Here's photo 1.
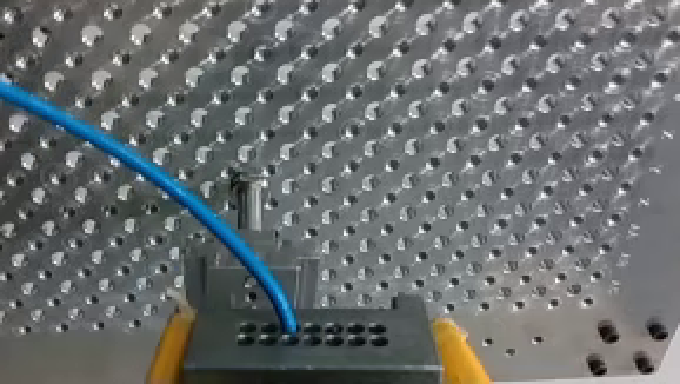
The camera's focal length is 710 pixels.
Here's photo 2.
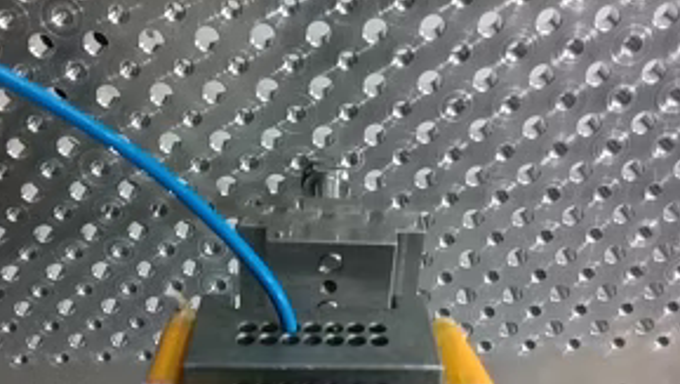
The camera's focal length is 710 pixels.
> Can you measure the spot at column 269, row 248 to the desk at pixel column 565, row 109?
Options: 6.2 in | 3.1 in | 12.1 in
6.2 in
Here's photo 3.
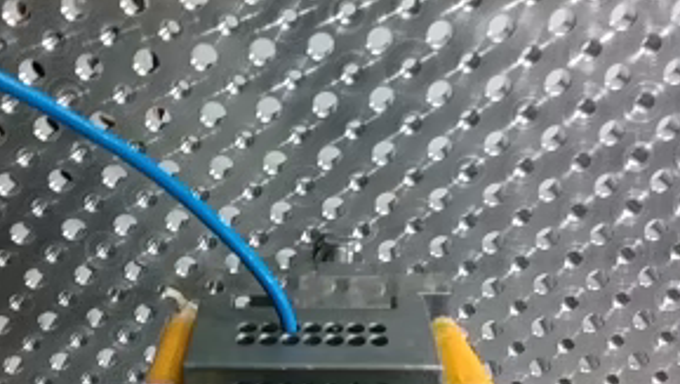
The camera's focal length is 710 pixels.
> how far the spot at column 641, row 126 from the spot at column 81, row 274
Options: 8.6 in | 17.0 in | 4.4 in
8.6 in
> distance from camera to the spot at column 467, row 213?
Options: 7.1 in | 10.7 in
10.7 in
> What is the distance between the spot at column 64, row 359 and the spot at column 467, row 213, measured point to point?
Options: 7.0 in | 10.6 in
7.0 in
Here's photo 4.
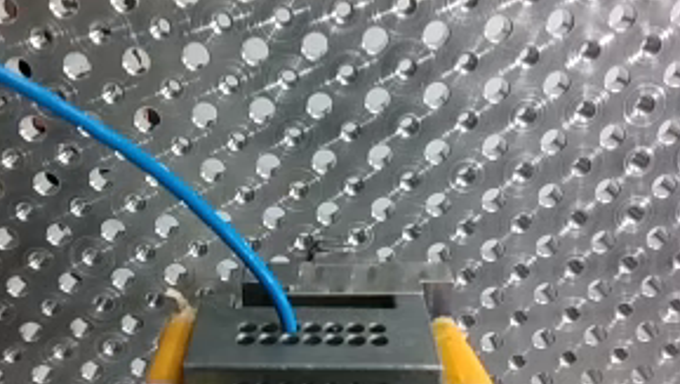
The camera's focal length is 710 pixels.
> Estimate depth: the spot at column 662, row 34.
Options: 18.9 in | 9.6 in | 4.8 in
9.6 in
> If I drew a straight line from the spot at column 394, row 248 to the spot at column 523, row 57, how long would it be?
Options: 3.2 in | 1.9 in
3.2 in
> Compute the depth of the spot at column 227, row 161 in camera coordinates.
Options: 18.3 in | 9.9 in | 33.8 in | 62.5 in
9.9 in
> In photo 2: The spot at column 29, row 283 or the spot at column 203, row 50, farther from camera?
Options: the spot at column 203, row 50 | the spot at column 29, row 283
the spot at column 29, row 283
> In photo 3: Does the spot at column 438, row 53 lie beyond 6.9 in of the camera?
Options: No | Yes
Yes
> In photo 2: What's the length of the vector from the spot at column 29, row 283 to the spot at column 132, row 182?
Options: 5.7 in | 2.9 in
2.9 in
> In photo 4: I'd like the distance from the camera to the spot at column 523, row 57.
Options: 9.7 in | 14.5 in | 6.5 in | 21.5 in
9.7 in
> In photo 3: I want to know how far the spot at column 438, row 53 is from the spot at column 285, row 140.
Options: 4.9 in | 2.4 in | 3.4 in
2.4 in
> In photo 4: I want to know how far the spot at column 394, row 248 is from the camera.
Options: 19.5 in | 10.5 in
10.5 in
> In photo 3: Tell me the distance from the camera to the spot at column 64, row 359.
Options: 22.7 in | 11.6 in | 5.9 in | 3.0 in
11.6 in
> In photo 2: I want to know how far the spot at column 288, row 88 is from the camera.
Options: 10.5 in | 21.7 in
10.5 in
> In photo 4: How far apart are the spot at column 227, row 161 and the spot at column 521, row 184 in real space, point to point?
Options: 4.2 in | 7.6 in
4.2 in
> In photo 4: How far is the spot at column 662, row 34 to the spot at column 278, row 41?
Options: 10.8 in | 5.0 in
5.0 in
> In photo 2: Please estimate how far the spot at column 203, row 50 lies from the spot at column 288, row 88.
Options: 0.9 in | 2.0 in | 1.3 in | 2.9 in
1.3 in
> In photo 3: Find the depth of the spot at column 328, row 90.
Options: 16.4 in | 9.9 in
9.9 in
